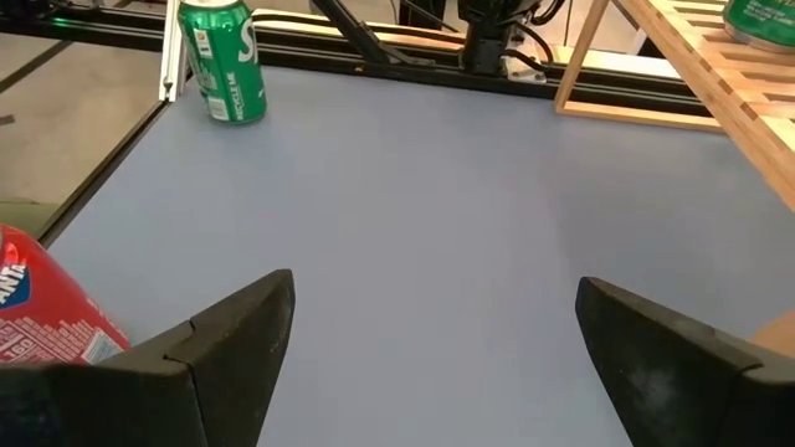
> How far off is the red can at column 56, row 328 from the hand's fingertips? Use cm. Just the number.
20.1
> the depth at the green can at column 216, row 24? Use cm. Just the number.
35.6
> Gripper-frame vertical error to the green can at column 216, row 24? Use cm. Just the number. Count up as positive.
+9.9
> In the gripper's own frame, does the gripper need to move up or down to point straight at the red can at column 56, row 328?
down
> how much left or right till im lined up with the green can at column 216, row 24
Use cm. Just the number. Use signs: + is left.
+17.6
